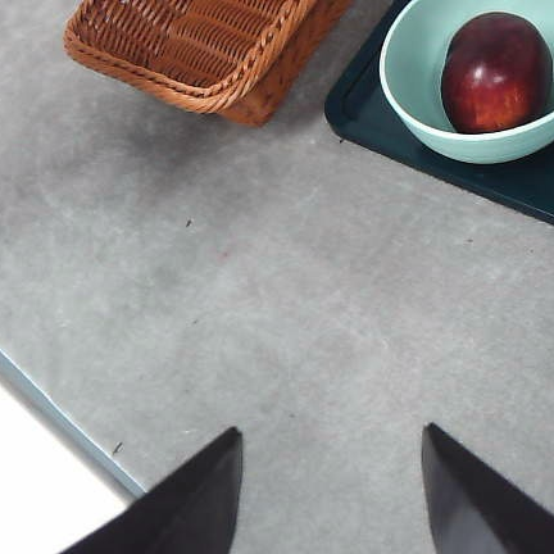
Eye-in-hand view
Distance from the claw tips to the plum is estimated at 24.4 centimeters.
The separation between the fingertips and the teal bowl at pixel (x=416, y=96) measures 26.6 centimeters.
